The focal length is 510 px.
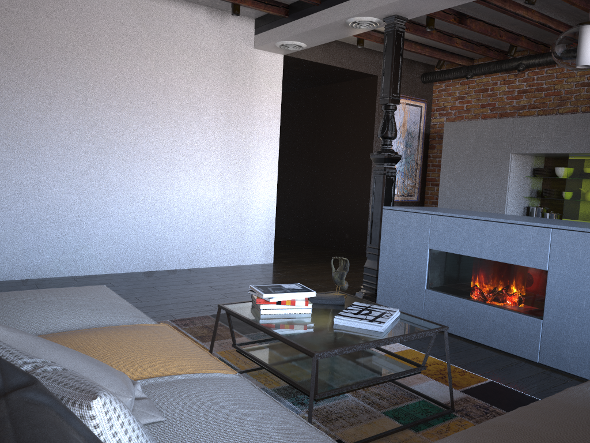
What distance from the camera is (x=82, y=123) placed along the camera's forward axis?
4.68 meters

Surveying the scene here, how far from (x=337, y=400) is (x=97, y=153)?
11.4 feet

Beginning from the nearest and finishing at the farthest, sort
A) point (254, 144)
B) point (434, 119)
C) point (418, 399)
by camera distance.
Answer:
1. point (418, 399)
2. point (254, 144)
3. point (434, 119)

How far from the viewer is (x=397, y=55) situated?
4250 mm

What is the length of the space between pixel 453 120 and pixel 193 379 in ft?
20.9

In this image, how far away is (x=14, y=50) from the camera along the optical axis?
4313 millimetres

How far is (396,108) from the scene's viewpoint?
4296 millimetres

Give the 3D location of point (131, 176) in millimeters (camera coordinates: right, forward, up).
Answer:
(-1599, 5003, 470)

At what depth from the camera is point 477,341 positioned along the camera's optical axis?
3376 millimetres

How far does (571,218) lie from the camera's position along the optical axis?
545 centimetres

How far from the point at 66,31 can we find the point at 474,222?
150 inches

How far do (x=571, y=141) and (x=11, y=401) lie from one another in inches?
219

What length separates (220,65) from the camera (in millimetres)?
5423

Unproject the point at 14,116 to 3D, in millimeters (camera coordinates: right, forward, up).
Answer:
(-2400, 4365, 922)

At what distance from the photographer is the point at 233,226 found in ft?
18.8

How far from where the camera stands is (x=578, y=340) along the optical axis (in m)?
2.85

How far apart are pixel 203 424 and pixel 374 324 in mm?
1077

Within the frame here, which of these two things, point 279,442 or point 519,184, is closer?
point 279,442

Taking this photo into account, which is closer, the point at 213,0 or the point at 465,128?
the point at 213,0

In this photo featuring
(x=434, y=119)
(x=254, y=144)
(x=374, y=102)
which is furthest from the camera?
(x=434, y=119)

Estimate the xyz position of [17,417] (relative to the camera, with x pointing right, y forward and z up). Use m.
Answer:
(-0.34, 0.63, -0.24)

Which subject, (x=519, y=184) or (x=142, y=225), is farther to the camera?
(x=519, y=184)

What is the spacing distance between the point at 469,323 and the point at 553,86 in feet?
12.7
